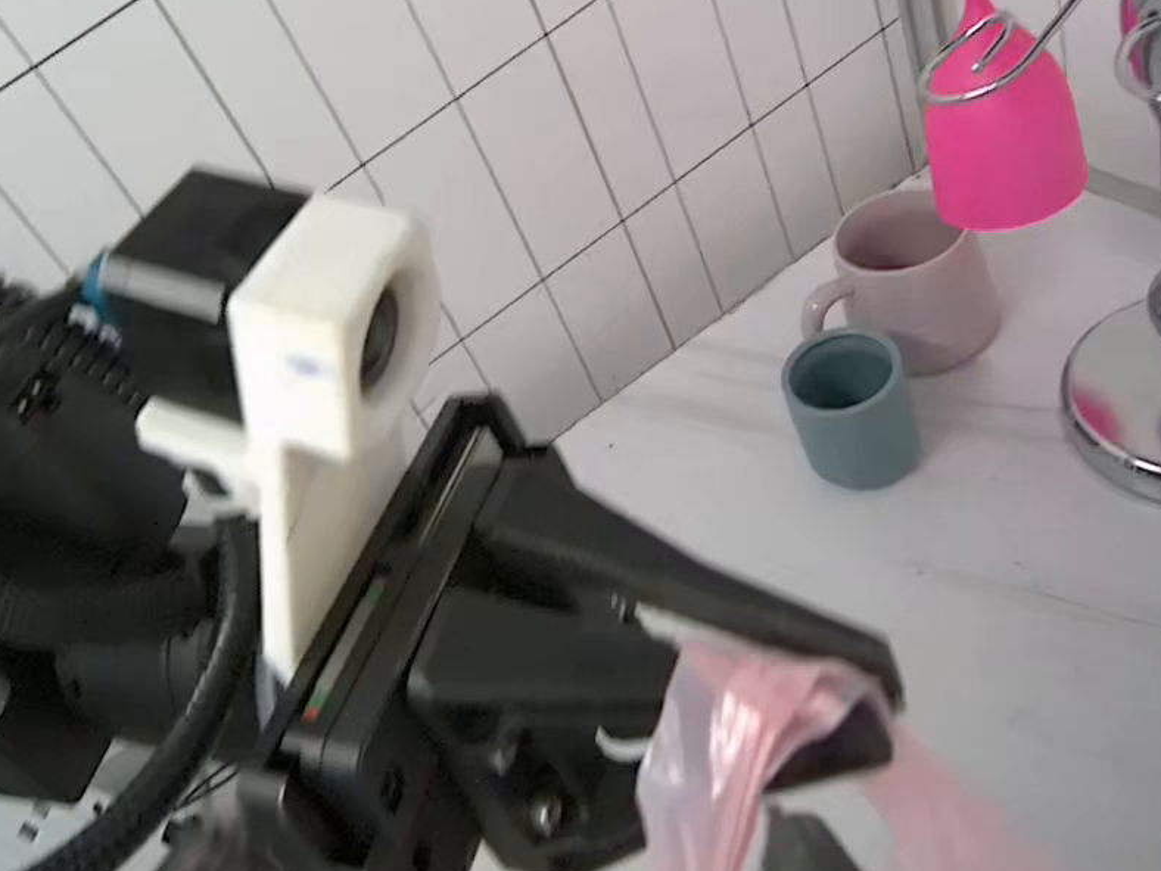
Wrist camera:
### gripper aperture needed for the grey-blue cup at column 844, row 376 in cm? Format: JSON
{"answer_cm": 7.1}

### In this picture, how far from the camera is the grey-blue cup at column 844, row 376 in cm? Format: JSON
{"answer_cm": 65.1}

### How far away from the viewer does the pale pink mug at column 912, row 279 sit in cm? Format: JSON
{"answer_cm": 64.7}

